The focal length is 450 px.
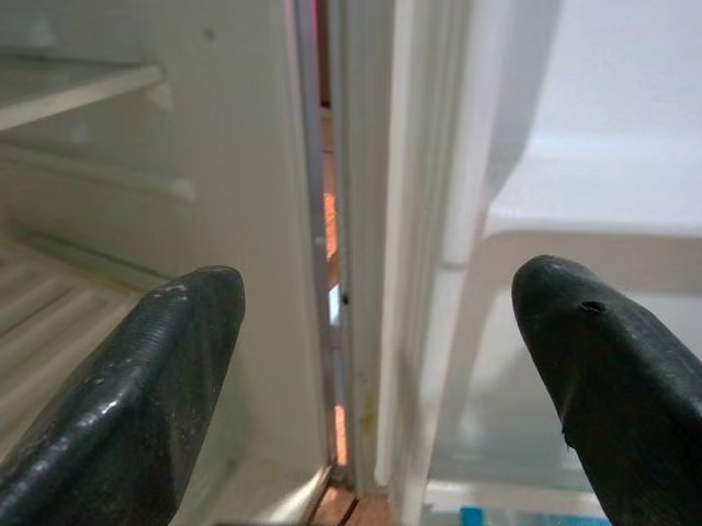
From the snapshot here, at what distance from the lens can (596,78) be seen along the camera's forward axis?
0.648ft

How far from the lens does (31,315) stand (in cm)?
32.7

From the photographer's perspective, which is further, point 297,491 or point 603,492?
point 297,491

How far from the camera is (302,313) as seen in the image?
32.8 cm

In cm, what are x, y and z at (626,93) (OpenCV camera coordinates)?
(12.1, -7.4, 19.8)

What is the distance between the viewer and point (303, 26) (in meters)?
0.215

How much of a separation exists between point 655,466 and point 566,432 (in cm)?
2.0

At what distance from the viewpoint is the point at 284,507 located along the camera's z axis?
17.69 inches

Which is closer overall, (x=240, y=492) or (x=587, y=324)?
(x=587, y=324)

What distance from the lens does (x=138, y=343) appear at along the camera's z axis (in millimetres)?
63

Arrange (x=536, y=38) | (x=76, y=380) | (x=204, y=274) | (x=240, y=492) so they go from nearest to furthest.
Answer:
(x=76, y=380)
(x=204, y=274)
(x=536, y=38)
(x=240, y=492)

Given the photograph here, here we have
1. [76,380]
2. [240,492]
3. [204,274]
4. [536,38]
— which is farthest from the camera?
[240,492]

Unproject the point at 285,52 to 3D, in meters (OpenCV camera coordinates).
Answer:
(-0.033, -0.101, 0.216)

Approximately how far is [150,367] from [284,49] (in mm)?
194

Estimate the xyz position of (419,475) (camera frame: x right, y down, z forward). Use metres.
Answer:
(0.040, 0.134, 0.280)

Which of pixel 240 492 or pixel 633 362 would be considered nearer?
pixel 633 362

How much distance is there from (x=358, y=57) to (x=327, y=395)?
0.273 metres

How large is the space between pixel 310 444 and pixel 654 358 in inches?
16.02

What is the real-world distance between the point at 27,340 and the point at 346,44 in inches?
11.25

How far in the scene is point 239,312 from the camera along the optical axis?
0.315ft

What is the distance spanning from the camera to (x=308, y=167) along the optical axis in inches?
10.35

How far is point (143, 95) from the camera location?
263 millimetres

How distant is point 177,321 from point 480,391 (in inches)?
12.03
